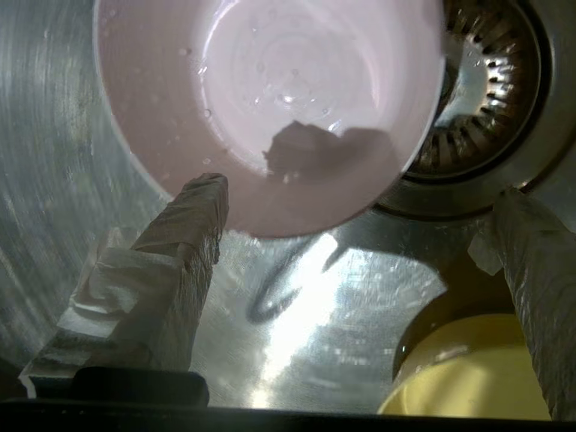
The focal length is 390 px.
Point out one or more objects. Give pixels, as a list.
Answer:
- yellow-green bowl (465, 371)
- pale pink bowl (268, 108)
- round strainer drain (496, 90)

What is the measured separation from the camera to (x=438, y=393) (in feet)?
0.595

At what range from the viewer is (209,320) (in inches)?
8.66

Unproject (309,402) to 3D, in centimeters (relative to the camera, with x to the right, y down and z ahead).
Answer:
(1.3, 10.4, 21.5)

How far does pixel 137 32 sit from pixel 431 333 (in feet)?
0.591

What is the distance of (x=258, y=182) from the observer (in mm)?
173

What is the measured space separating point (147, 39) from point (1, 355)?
0.241m

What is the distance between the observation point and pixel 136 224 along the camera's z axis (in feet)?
0.706

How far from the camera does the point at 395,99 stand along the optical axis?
15.0 centimetres

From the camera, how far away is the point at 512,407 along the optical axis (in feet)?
0.568

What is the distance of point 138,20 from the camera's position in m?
0.144

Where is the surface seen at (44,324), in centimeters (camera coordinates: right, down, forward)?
(-15.4, 6.9, 25.8)

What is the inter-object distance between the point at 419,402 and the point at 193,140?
16.4 cm

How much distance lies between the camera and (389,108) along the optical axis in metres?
0.154
